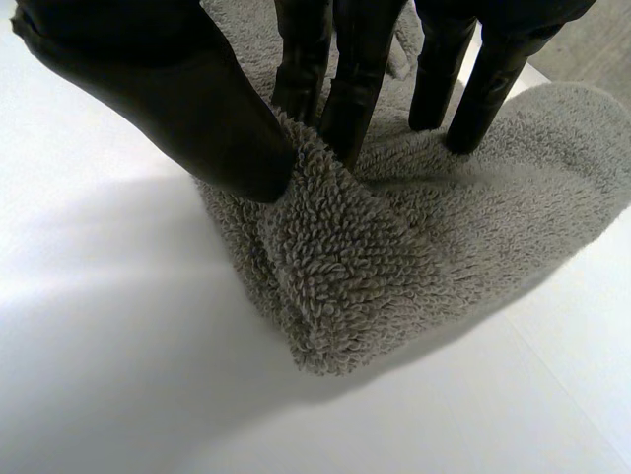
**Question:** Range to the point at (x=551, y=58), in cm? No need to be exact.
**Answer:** Along the camera's viewing axis, the point at (x=551, y=58) is 60 cm out.

